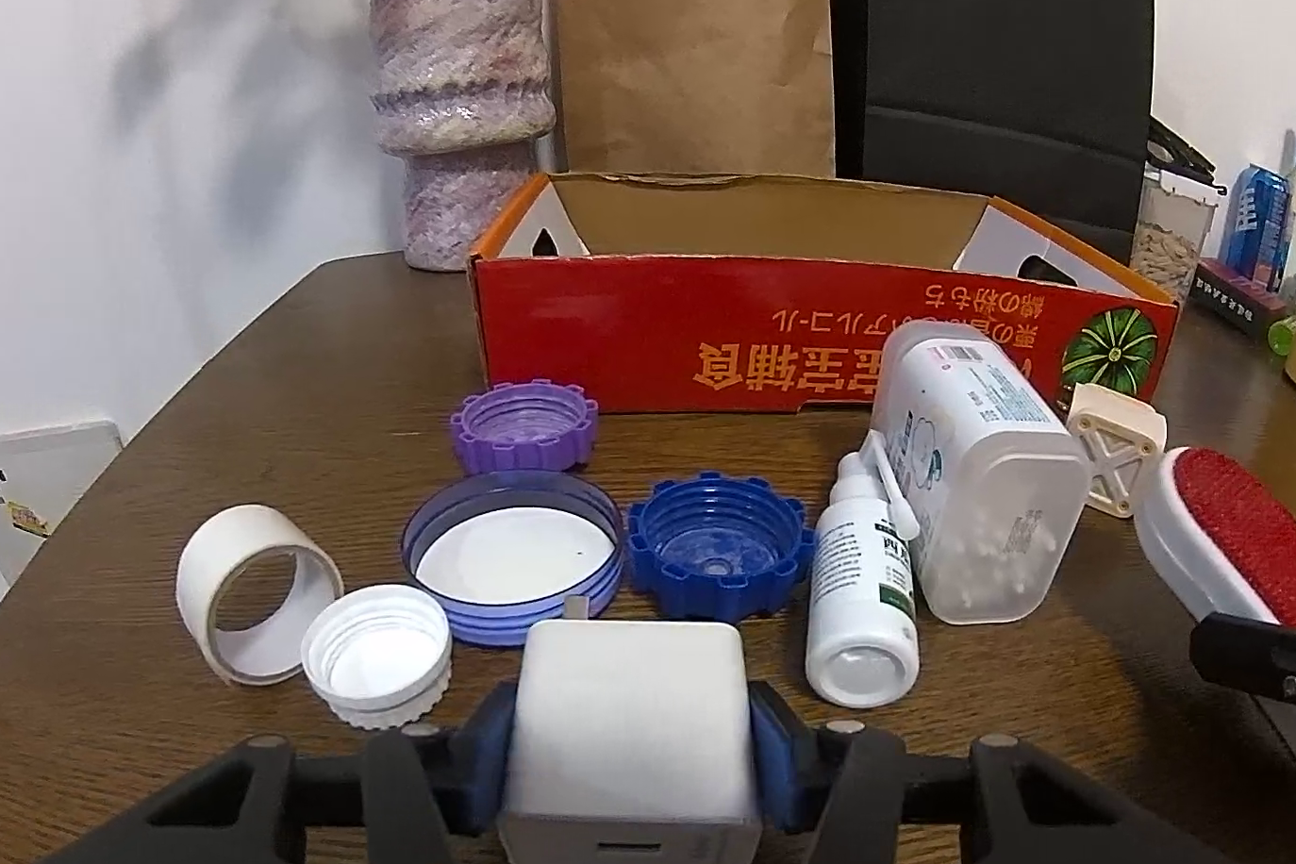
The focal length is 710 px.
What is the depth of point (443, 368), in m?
0.342
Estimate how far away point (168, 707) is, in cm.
17.0
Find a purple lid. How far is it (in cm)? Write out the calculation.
Location: (526, 427)
Endpoints: (449, 429), (597, 424)
Span in pixels = sqrt((597 - 449)^2 + (429 - 424)^2) = 148 px
Real span ≈ 5.5 cm
Depth = focal length * real span / span in pixels = 710 * 5.5 / 148 = 26.4 cm
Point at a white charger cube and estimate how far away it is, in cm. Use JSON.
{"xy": [630, 706], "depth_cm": 13.5}
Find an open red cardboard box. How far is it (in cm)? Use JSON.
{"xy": [781, 339], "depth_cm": 27.0}
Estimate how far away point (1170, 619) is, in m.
0.190
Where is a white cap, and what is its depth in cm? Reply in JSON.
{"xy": [375, 656], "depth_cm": 16.8}
